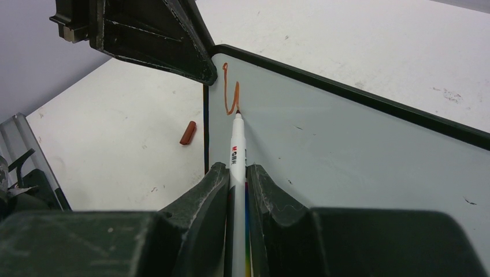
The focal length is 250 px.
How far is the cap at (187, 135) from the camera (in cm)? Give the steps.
Physical span ~ 4.2 cm
Edges: (183, 144), (195, 122)
Span in pixels = sqrt((195 - 183)**2 + (144 - 122)**2) = 25 px
Distance = focal length * physical span / span in pixels = 250 * 4.2 / 25 = 42.0 cm
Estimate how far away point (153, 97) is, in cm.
47.5
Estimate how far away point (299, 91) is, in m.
0.153
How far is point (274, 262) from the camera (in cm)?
5.5
